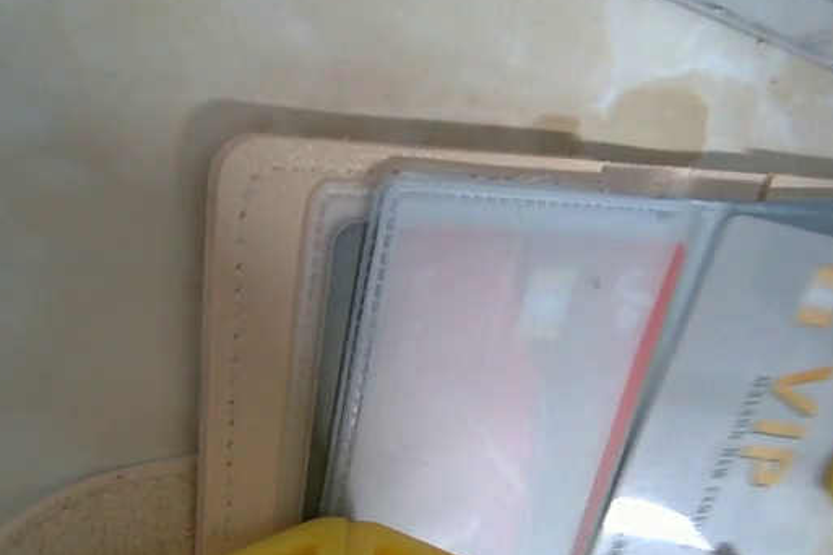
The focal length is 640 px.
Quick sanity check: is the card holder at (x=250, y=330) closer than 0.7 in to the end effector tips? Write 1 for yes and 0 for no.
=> 0
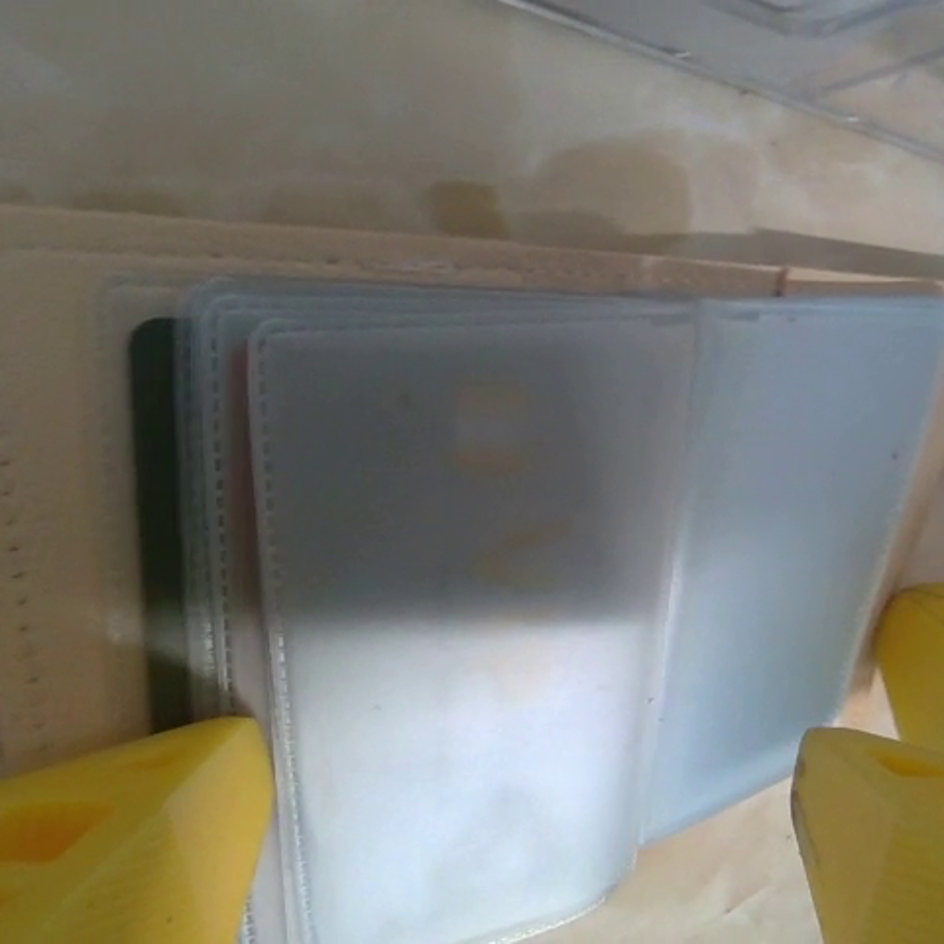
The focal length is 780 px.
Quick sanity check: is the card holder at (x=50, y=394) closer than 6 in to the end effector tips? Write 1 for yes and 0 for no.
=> 1
